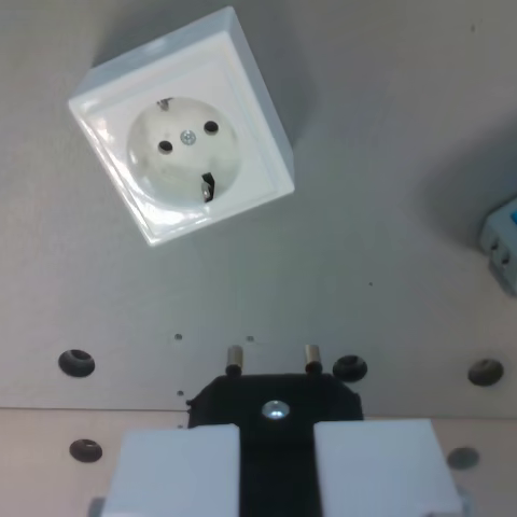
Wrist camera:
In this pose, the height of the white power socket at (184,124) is 5.1 cm.
